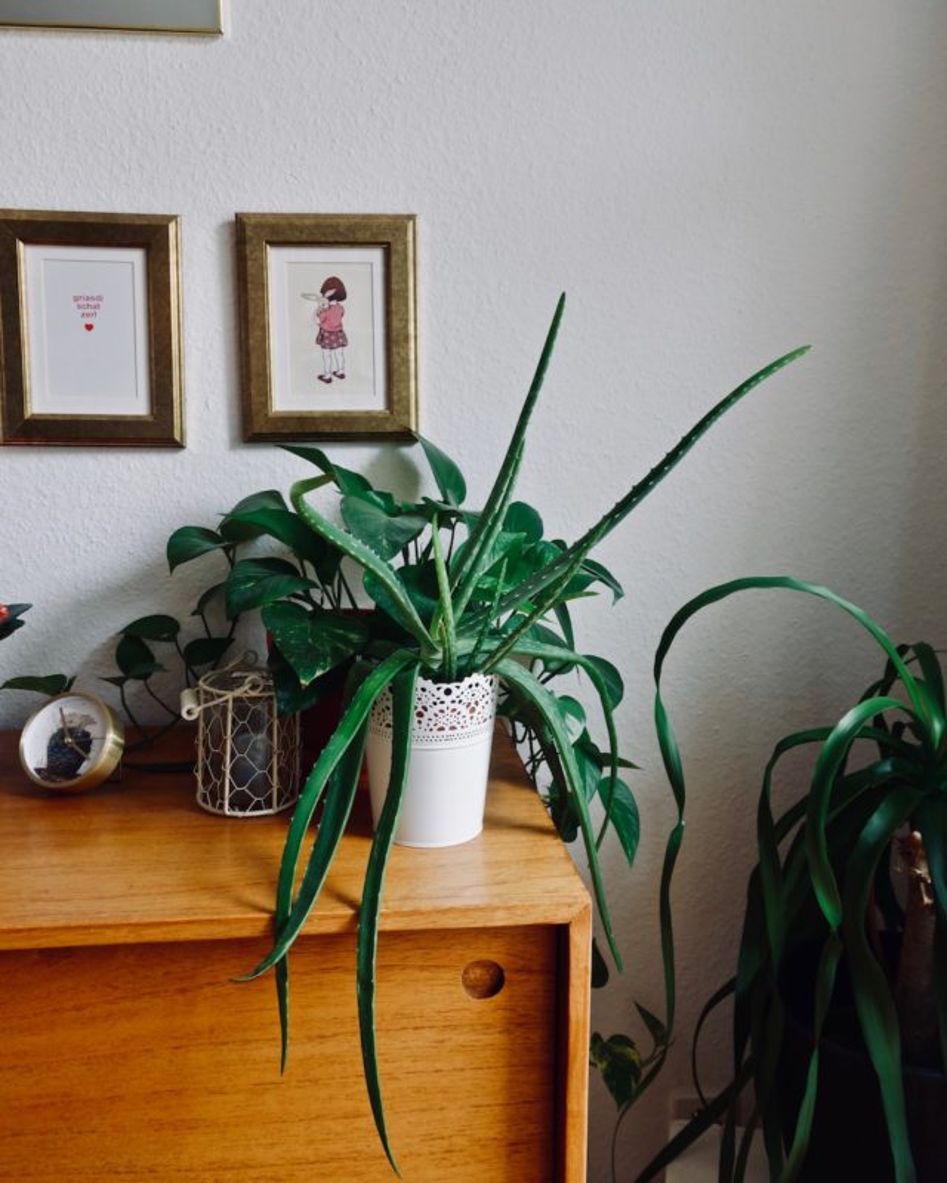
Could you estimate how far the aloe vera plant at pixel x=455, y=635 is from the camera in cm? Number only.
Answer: 120
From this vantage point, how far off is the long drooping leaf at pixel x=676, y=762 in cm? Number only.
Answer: 139
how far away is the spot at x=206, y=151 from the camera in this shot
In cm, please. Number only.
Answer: 147
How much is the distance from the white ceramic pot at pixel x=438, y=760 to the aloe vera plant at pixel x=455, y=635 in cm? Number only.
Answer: 11
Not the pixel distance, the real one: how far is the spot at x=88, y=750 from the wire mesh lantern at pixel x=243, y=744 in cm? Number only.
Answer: 15
